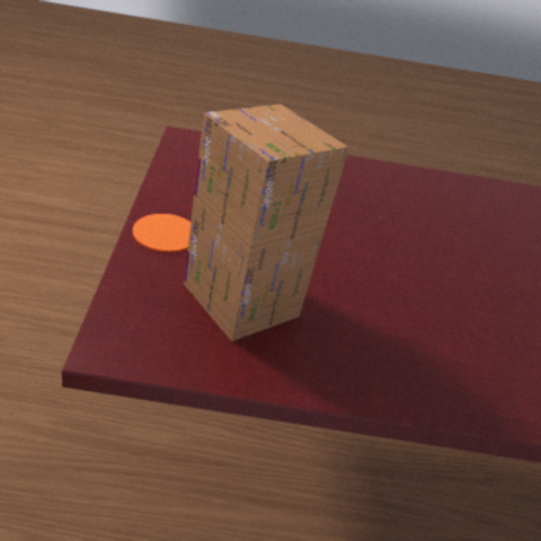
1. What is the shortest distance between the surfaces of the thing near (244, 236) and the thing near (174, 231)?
about 3 inches
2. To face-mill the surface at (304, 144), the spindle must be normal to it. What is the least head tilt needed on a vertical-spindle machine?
about 0 deg
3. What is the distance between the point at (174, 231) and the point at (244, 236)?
about 11 inches
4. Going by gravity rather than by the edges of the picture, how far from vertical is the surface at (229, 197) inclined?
about 0 deg
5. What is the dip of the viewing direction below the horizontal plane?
about 36 deg
